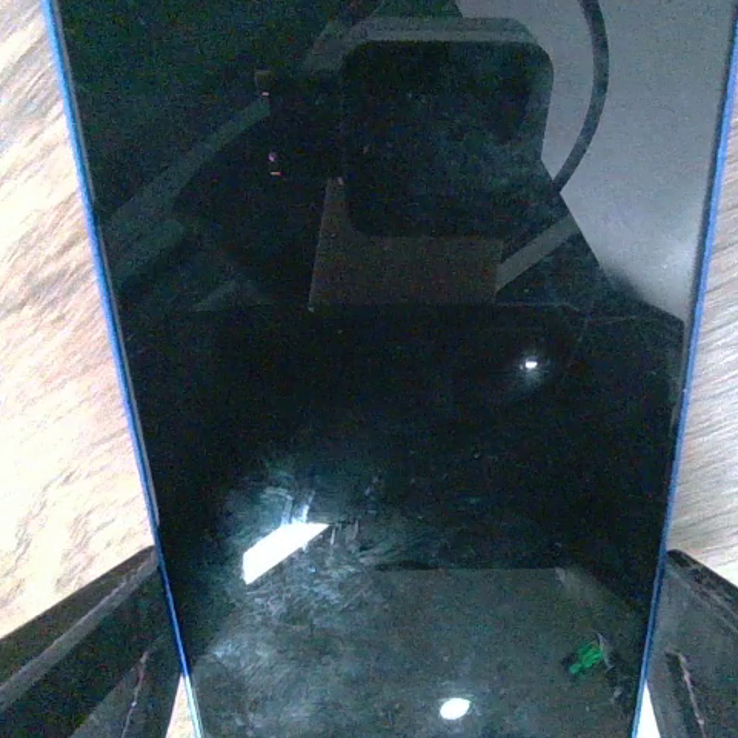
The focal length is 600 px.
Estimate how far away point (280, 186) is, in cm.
6.6
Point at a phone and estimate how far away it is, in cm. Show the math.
Position in the image: (402, 231)
Opposite edges: (120, 369), (689, 369)
Size in the image = 689 − 120 = 569 px
Physical size ≈ 7.0 cm
Depth = focal length × physical size ÷ size in the image = 600 × 7.0 ÷ 569 = 7.4 cm
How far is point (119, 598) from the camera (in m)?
0.073
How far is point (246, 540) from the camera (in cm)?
8.1
